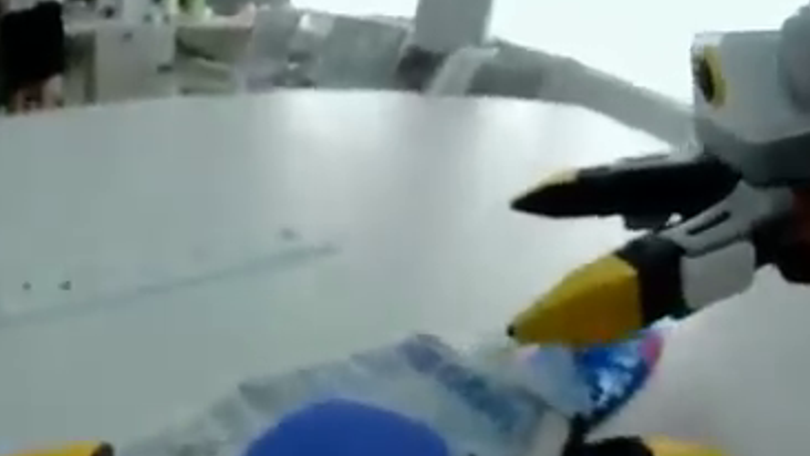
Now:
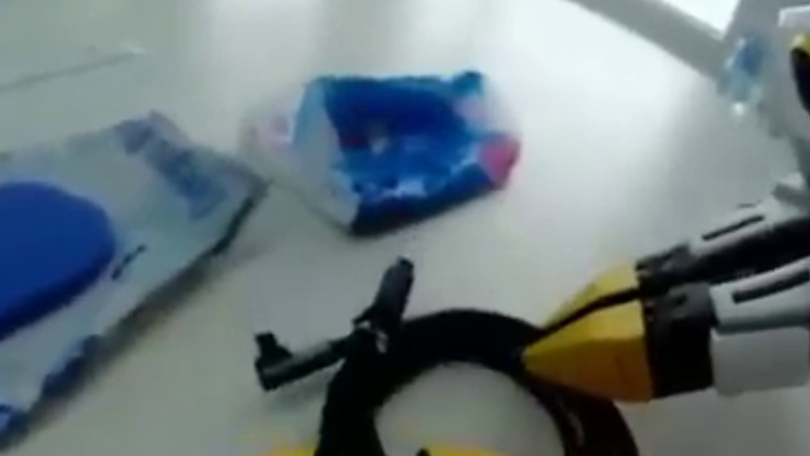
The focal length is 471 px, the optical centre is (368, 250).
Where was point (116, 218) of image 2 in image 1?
[441, 433]
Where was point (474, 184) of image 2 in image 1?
[641, 374]
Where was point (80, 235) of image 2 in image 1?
[421, 449]
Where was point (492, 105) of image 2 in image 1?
hidden
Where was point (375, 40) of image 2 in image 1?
[524, 227]
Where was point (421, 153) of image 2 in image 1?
[609, 358]
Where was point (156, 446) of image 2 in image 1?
out of view
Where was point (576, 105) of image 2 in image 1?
hidden
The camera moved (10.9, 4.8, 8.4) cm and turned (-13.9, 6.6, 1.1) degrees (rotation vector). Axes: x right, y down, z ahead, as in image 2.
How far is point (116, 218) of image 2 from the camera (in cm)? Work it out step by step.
Match in image 1: (441, 433)
Lens distortion: too large to triangulate
Estimated depth ≈ 16.6 cm
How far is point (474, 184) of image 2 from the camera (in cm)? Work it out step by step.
Match in image 1: (641, 374)
Lens distortion: too large to triangulate
Estimated depth ≈ 24.3 cm
